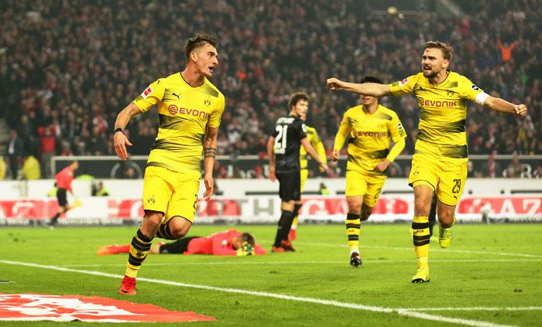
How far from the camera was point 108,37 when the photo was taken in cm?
3909

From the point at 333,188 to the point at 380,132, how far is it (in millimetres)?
18358

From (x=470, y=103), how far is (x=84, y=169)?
1501 cm

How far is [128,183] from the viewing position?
3209cm

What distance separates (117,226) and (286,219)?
13.8 m

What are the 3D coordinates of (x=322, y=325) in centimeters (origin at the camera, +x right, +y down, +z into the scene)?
(37, 117, 754)

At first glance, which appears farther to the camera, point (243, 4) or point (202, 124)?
point (243, 4)

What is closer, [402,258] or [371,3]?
[402,258]

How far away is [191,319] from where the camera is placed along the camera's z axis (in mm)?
7785

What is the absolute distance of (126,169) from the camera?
106 ft

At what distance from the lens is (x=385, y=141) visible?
48.8 ft

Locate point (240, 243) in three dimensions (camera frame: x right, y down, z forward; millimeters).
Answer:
(-481, 1266, 16422)

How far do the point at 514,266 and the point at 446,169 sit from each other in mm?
2643

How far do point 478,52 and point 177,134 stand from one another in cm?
3474

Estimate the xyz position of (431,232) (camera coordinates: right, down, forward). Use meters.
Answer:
(3.10, 1.33, 20.12)

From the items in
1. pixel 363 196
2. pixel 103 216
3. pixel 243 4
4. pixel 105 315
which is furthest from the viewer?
pixel 243 4

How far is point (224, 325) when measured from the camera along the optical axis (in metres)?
7.56

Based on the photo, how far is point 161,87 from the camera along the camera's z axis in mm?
10125

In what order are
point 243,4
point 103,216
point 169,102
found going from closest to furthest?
point 169,102 → point 103,216 → point 243,4

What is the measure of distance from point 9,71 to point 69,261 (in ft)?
72.9

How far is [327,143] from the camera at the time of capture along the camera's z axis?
35.7 meters

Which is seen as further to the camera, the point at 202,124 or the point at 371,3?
the point at 371,3

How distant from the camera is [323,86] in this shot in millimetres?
39812
